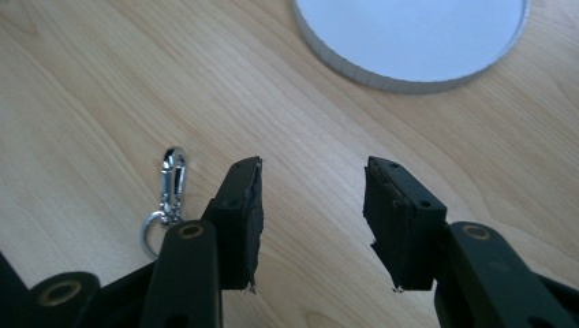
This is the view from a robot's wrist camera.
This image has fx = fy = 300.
the spot at pixel [21, 260] → the spot at pixel [33, 71] length (centimetres): 12.8
the spot at pixel [526, 198] depth (centimetres): 18.5
the spot at pixel [209, 176] camera distance (centimetres): 18.8
line length the spot at pixel [526, 198] to the spot at pixel [150, 216] (centimetres): 23.3
the spot at pixel [33, 71] distance from lens (centimetres): 20.8
depth at the spot at pixel [150, 216] (centimetres): 17.9
estimated depth of the spot at pixel [21, 260] (centimetres): 17.4
